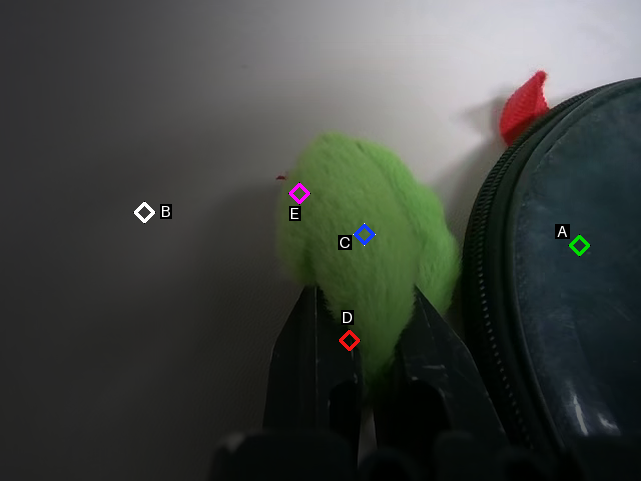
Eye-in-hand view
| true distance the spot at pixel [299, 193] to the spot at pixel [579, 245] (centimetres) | 8.7 |
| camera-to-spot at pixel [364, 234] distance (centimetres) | 7.1 |
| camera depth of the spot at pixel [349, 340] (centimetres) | 6.5 |
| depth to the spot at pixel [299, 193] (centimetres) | 8.1 |
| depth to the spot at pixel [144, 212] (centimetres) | 12.0 |
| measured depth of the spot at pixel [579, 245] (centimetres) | 11.4 |
